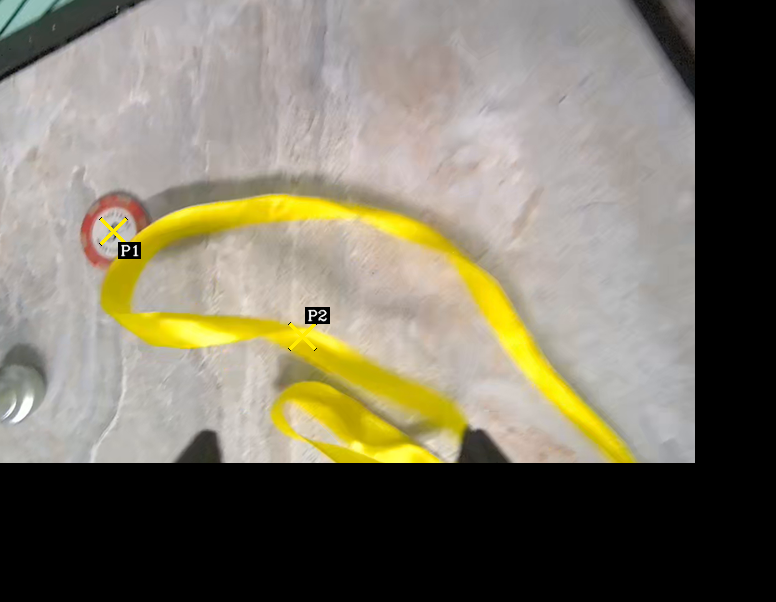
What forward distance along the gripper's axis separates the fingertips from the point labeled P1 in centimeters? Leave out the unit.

14.8

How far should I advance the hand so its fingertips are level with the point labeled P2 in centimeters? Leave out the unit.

10.9

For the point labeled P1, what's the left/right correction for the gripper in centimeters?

left by 12.7

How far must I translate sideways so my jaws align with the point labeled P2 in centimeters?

left by 1.6

